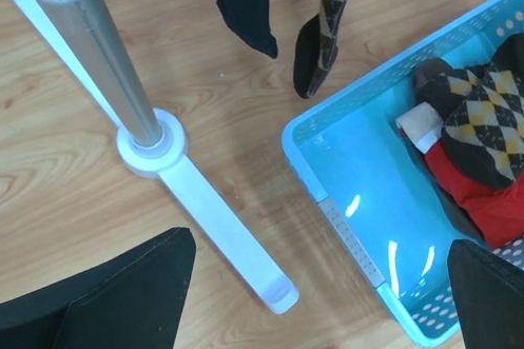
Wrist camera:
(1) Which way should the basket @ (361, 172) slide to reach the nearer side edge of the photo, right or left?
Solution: Right.
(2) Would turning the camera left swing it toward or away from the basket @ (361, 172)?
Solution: Away from.
